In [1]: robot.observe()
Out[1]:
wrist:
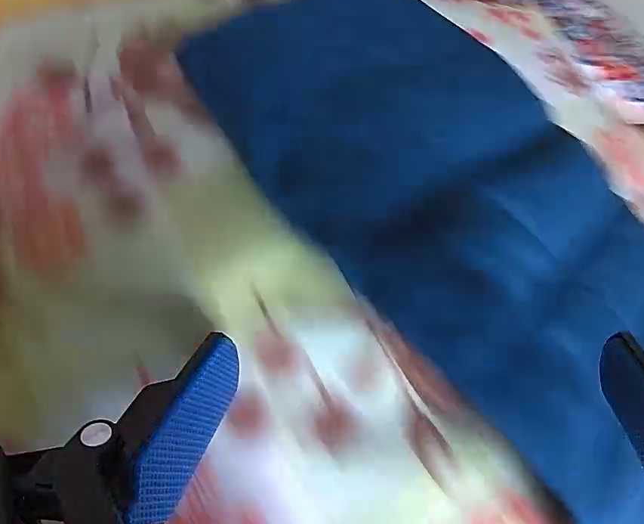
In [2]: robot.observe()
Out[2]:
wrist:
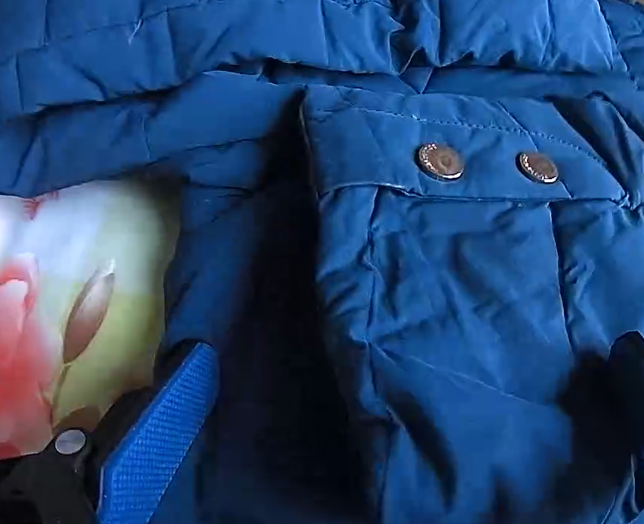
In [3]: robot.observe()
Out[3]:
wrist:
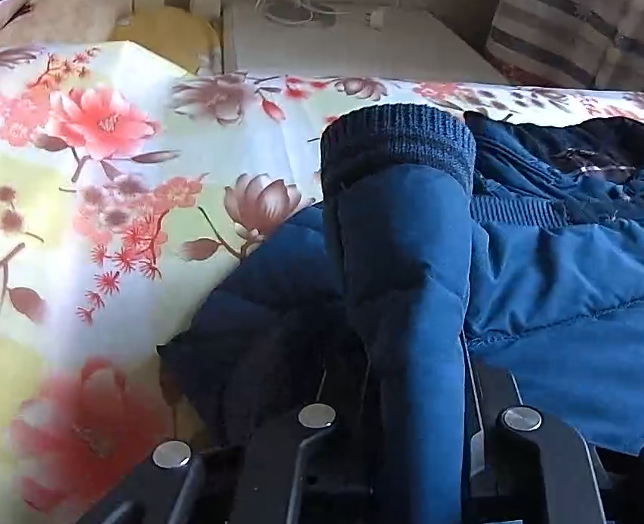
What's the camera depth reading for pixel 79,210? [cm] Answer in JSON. {"value_cm": 22.9}
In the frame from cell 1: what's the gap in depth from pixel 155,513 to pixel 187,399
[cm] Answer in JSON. {"value_cm": 2.0}
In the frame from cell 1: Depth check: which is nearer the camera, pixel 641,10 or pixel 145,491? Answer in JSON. {"value": "pixel 145,491"}
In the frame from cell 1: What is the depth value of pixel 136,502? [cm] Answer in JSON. {"value_cm": 6.8}
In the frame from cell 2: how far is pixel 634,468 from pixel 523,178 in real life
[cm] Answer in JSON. {"value_cm": 8.2}
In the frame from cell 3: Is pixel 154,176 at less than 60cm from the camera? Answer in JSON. {"value": true}
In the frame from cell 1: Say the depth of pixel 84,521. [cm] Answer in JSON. {"value_cm": 5.6}
